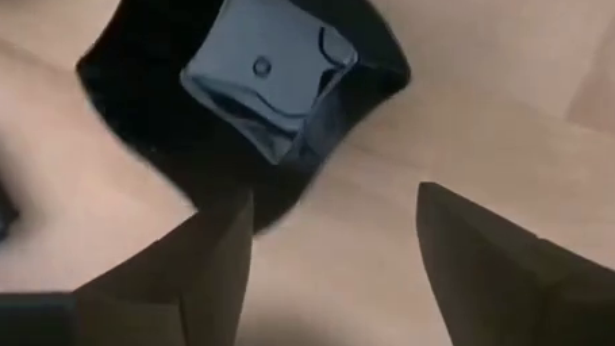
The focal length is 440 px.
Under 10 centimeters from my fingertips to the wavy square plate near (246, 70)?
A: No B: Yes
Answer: B: Yes
